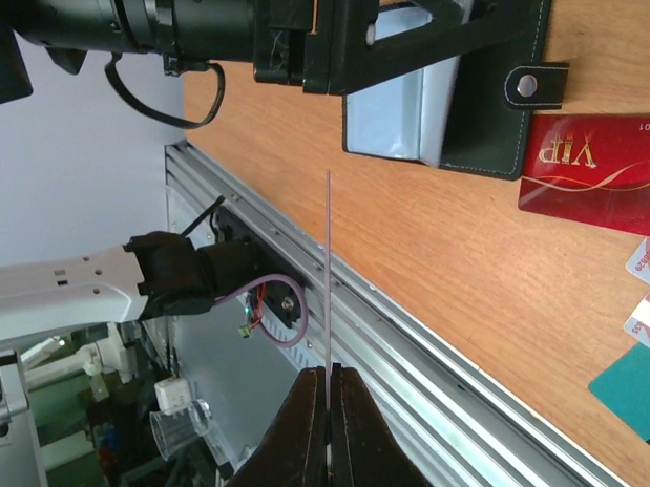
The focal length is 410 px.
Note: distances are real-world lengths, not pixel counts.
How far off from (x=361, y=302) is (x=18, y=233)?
1.825 ft

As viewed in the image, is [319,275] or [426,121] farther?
[319,275]

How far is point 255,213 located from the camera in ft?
1.66

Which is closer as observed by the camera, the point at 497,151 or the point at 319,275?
the point at 497,151

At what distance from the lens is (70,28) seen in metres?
0.17

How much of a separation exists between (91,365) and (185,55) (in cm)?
139.6

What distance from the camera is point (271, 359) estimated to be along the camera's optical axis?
1.769 ft

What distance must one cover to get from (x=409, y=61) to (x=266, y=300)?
0.39 meters

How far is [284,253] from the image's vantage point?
0.46 m

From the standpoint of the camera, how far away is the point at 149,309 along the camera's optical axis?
0.40 m

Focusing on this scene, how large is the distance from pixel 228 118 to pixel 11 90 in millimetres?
353

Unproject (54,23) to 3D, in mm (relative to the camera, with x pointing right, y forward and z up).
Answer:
(-110, 166, 89)

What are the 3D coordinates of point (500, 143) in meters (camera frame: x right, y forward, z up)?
(0.100, 0.235, 0.057)

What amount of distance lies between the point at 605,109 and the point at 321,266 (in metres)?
0.28

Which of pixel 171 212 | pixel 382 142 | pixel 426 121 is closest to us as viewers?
pixel 426 121

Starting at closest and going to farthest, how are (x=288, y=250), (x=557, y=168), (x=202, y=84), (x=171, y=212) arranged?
(x=557, y=168)
(x=288, y=250)
(x=202, y=84)
(x=171, y=212)

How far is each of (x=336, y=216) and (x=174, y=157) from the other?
0.41m

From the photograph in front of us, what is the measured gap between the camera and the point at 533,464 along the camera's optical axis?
269 mm

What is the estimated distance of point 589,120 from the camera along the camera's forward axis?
0.662 feet

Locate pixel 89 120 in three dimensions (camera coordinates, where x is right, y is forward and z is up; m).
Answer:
(-0.348, 0.606, 0.183)

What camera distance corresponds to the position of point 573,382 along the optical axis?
0.24 metres

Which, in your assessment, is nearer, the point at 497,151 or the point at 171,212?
the point at 497,151

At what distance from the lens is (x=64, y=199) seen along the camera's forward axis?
0.64 m
